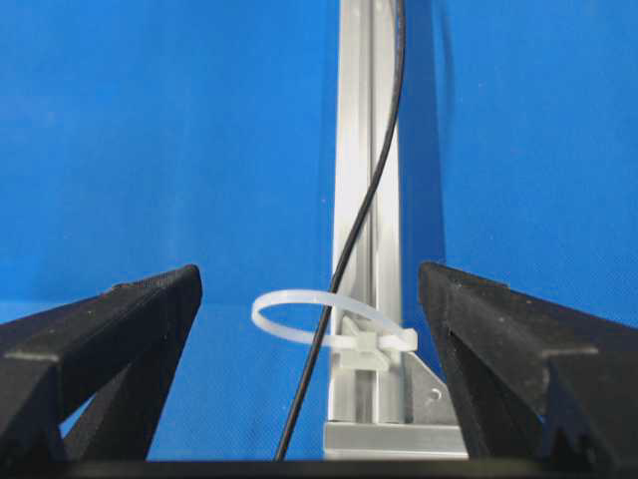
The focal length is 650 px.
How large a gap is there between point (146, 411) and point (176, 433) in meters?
0.163

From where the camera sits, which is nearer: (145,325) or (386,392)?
(145,325)

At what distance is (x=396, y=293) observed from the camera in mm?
274

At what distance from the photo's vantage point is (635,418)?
72 millimetres

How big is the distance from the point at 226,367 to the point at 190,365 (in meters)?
0.017

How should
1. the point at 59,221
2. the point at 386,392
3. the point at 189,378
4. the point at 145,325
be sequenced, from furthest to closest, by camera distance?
the point at 59,221, the point at 189,378, the point at 386,392, the point at 145,325

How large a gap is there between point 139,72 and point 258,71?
0.238ft

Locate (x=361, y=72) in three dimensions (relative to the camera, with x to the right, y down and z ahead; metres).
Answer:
(0.023, -0.089, 0.328)

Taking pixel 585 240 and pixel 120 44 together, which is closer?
pixel 585 240

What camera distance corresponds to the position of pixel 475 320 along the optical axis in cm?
11.6

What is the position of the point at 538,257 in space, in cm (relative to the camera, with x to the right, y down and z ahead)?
(10.6, 0.4, 30.6)

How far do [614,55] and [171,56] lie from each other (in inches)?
9.99

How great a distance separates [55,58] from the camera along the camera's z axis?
0.397 m

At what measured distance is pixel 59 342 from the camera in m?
0.090

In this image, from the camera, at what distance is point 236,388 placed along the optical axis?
288mm

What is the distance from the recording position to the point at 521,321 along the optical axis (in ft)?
0.328

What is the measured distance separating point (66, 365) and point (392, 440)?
0.180 meters

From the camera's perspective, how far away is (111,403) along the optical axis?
0.114 metres

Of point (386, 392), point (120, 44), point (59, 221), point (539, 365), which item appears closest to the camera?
point (539, 365)

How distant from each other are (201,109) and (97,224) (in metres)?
0.088

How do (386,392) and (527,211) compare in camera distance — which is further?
(527,211)

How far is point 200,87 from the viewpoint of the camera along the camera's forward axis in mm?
375

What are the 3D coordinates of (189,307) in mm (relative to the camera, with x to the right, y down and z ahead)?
(-29, 14, 149)
